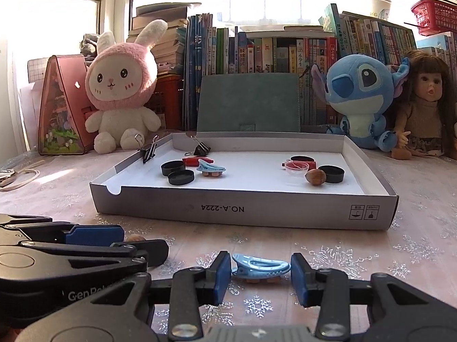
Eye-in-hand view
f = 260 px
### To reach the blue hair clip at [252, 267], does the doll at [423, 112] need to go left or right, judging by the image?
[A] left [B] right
A

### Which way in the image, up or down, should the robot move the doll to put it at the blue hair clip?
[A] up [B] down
B

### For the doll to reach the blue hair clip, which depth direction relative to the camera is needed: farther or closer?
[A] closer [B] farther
A

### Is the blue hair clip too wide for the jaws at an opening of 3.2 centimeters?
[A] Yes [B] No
B

